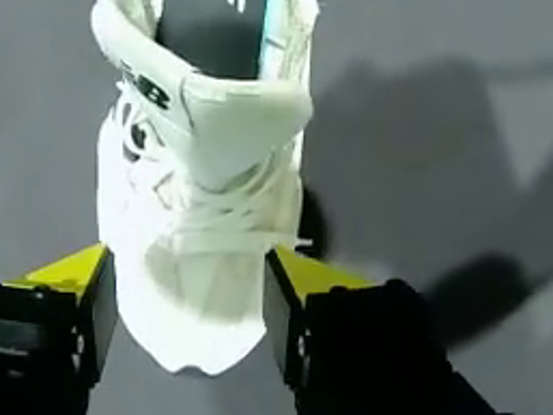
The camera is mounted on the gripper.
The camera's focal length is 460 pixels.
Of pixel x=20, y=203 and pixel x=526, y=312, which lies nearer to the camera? pixel x=20, y=203
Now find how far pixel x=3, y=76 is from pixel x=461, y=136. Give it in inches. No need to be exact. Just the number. 12
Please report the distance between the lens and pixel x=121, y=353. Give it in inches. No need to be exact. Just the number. 11
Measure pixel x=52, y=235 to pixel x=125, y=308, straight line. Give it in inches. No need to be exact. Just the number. 3
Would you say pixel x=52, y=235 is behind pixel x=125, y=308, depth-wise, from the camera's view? yes
